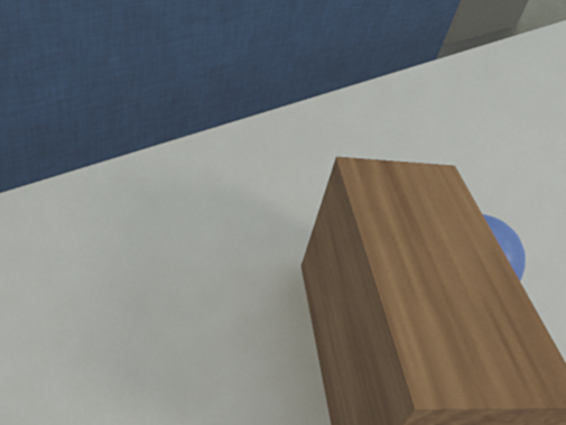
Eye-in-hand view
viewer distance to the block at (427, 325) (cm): 16.9
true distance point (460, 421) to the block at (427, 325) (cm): 2.7
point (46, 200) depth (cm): 26.9
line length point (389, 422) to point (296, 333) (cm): 8.2
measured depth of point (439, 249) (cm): 19.5
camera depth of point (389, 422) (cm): 16.3
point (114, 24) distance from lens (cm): 62.7
